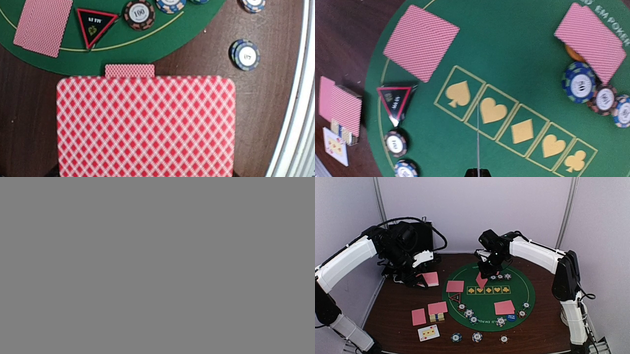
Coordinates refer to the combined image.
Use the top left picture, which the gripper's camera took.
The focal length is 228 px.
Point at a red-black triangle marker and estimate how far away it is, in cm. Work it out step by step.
Position in the image: (95, 23)
Edge pixels: (92, 47), (97, 11)
Size in pixels = √((97 − 92)² + (47 − 11)²) = 36 px
Physical size ≈ 5.0 cm
Depth = focal length × physical size ÷ size in pixels = 228 × 5.0 ÷ 36 = 31.7 cm
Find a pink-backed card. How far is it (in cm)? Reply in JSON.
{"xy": [147, 142], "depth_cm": 7.3}
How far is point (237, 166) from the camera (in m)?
0.295
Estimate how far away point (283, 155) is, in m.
0.290
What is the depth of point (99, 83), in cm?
7.6
